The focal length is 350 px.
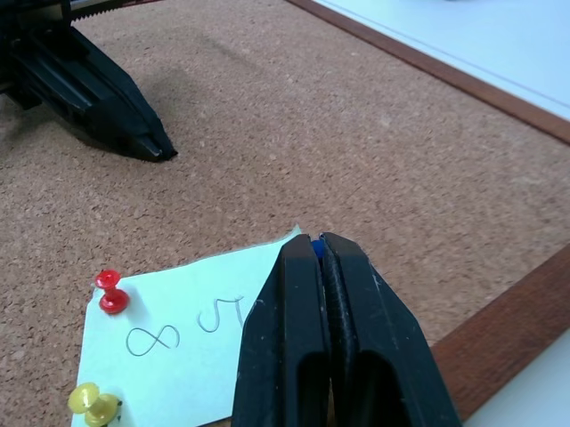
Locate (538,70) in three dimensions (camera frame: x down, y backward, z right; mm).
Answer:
(-106, -254, 191)

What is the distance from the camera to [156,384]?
0.309ft

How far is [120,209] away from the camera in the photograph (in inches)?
5.52

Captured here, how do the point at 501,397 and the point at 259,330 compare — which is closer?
the point at 259,330

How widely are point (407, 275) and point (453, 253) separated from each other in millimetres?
21

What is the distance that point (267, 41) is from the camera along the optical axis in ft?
0.829

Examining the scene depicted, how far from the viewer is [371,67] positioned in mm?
224

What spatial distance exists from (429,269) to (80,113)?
0.497 feet

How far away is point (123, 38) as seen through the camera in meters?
0.260

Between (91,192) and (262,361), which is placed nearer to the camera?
(262,361)

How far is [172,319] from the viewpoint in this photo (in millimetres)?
107

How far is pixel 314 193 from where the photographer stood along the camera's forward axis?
0.145m

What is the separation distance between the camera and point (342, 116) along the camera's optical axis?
18.5cm

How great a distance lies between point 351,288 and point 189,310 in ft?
0.197

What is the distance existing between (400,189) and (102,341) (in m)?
0.122

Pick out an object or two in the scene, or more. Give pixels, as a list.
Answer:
- blue pin (317, 247)

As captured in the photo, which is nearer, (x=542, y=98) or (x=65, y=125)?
(x=65, y=125)

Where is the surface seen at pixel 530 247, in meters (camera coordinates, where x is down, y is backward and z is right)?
(0.012, -0.125, 0.091)
